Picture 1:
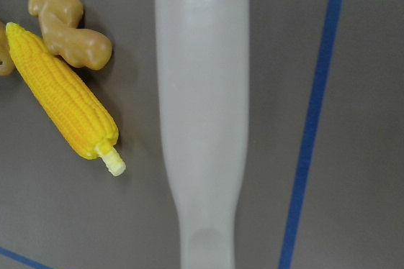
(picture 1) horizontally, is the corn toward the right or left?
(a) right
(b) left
(b)
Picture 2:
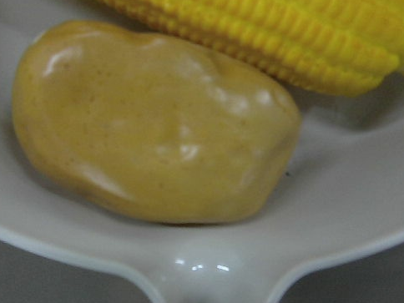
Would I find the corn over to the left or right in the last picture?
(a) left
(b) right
(b)
